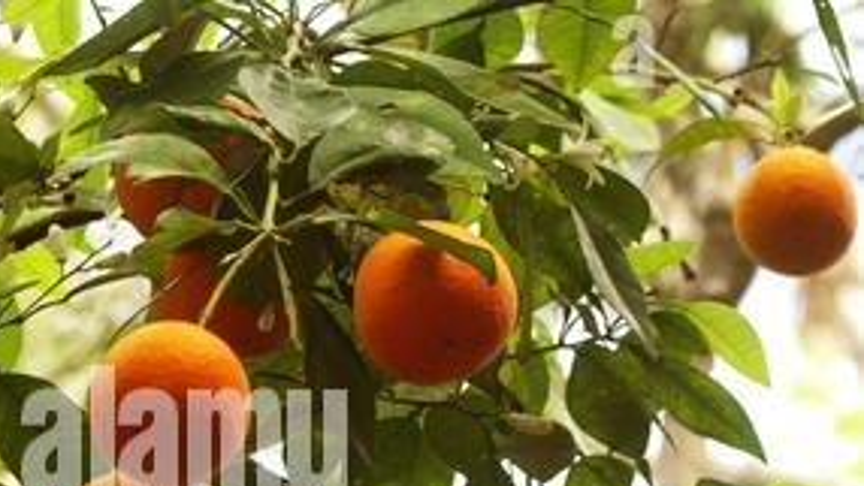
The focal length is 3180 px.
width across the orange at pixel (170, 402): 7 centimetres
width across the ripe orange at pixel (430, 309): 7 centimetres
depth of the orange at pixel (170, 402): 134 centimetres
